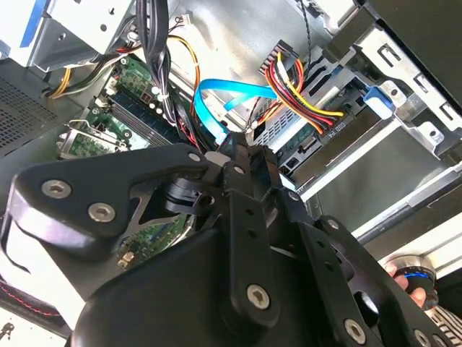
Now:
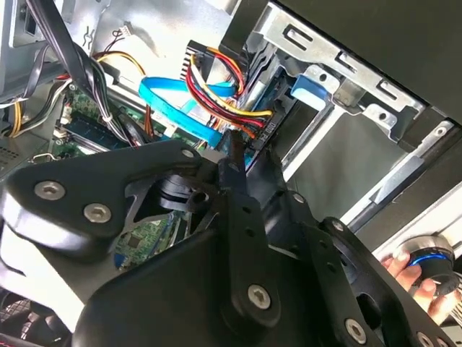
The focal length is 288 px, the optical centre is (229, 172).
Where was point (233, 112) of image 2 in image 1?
[309, 108]
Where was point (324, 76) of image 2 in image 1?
[395, 91]
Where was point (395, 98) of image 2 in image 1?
[452, 119]
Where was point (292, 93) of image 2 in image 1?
[366, 100]
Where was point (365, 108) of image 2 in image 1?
[420, 124]
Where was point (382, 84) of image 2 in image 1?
[445, 106]
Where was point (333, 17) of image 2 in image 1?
[425, 45]
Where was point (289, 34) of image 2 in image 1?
[383, 51]
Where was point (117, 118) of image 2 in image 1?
[171, 98]
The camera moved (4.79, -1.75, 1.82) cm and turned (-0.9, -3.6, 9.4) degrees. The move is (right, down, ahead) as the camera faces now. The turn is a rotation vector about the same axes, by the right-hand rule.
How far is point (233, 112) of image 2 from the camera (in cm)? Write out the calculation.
In image 1: (309, 108)
Lens distortion: small
With the camera's turn undone = (309, 108) rotated by (0.9, 3.6, -9.4) degrees = (317, 88)
Parallax in x = 317 - 233 = 84 px
Pixels from centre = 317 - 229 = 88 px
Depth = (focal length · move right - pixels from centre · move ahead) / parallax = (288 · 4.79 - 88 · 1.82) / 84 = (1379.52 - 160.16) / 84 = 1219.36 / 84 = 14.5 cm
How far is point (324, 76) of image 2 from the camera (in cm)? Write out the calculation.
In image 1: (395, 91)
Lens distortion: small
With the camera's turn undone = (395, 91) rotated by (0.9, 3.6, -9.4) degrees = (404, 54)
Parallax in x = 404 - 324 = 80 px
Pixels from centre = 404 - 229 = 175 px
Depth = (focal length · move right - pixels from centre · move ahead) / parallax = (288 · 4.79 - 175 · 1.82) / 80 = (1379.52 - 318.5) / 80 = 1061.02 / 80 = 13.3 cm
